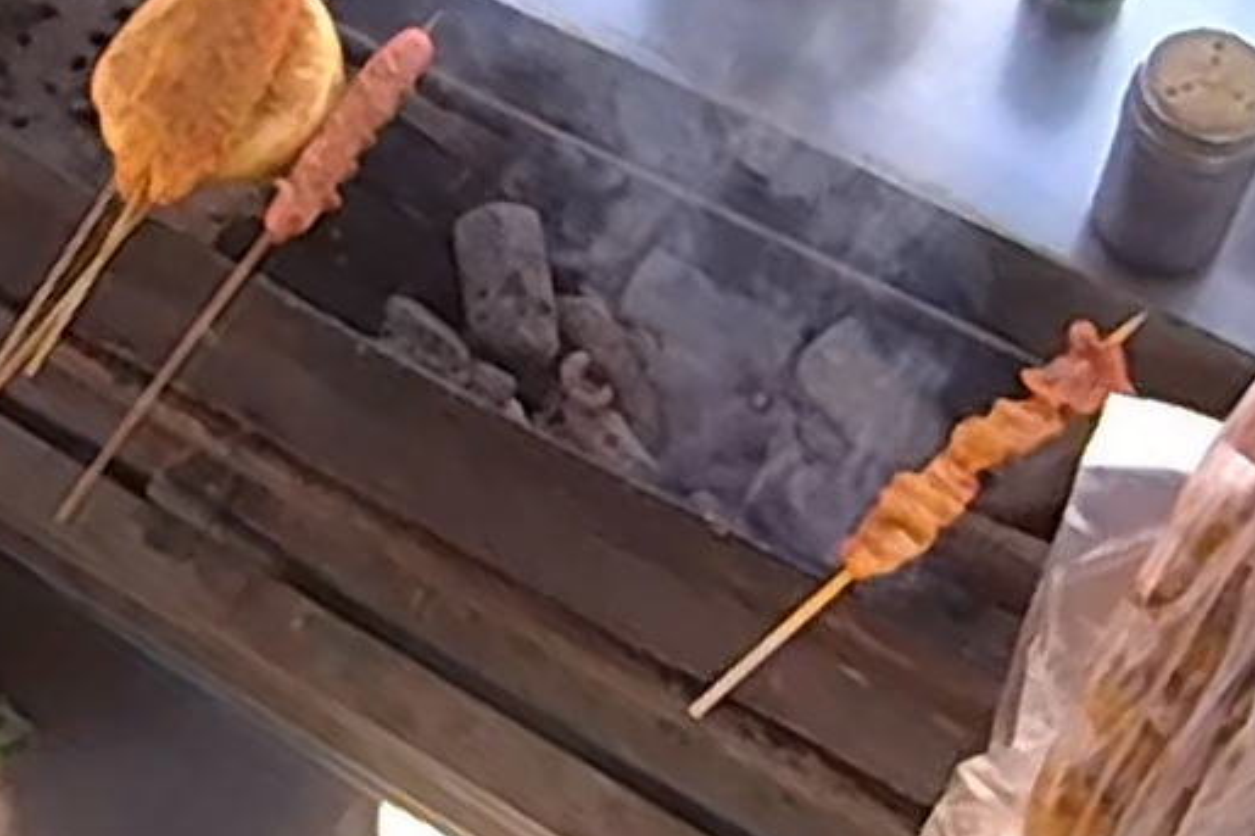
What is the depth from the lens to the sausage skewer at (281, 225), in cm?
81.5
